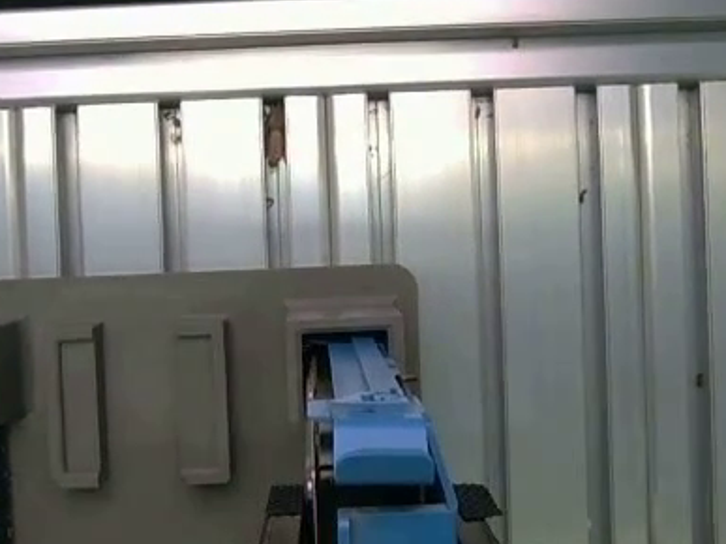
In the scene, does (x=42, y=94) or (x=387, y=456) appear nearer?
(x=387, y=456)

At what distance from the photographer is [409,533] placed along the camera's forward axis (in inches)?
5.04

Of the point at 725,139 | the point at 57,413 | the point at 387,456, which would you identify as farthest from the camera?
the point at 725,139

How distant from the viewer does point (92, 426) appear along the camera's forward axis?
0.267 m

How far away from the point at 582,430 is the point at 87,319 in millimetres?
191

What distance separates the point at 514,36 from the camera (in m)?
0.282

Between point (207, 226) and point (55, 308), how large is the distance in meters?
0.064

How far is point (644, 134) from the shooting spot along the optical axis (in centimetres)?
28.7

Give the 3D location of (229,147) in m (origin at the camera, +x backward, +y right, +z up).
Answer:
(-0.280, -0.051, 0.048)

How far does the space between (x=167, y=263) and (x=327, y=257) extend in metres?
0.061

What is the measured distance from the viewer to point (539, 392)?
0.290m

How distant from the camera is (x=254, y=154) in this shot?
28.1cm

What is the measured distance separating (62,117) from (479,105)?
0.161m

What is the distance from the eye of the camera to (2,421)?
0.256 m

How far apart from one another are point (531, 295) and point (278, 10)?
0.476 ft

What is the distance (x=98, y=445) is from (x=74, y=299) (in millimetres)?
54

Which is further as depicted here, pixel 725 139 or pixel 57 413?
pixel 725 139

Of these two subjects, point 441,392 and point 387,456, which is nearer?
point 387,456

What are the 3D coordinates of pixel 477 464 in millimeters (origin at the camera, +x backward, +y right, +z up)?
(-290, 43, -73)

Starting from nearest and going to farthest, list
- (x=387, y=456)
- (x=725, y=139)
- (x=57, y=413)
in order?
(x=387, y=456) < (x=57, y=413) < (x=725, y=139)

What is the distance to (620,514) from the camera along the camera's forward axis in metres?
0.294

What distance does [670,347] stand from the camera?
291mm

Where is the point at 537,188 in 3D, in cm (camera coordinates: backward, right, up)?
(-28.6, 6.6, 3.2)
